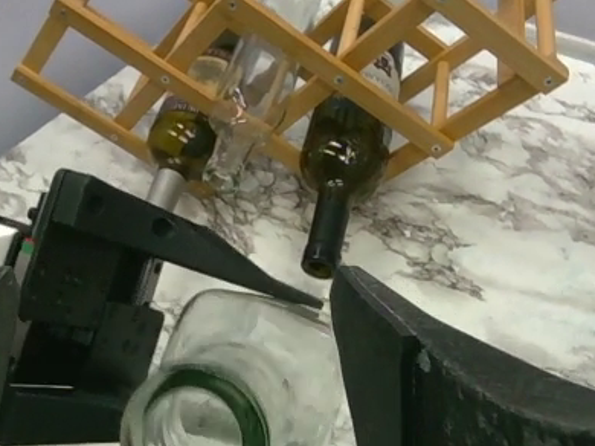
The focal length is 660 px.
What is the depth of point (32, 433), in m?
0.25
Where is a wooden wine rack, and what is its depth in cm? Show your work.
Pixel: (226, 8)
Edge pixels: (13, 72), (555, 27)
Size in pixels = sqrt((555 - 13)^2 + (72 - 27)^2) = 544 px
Physical size: about 46.5 cm
Distance from the camera = focal length * physical size / size in pixels = 660 * 46.5 / 544 = 56.4 cm
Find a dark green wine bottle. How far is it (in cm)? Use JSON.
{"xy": [347, 138], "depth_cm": 56.2}
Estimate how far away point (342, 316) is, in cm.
14.0
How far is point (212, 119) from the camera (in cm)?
56.6
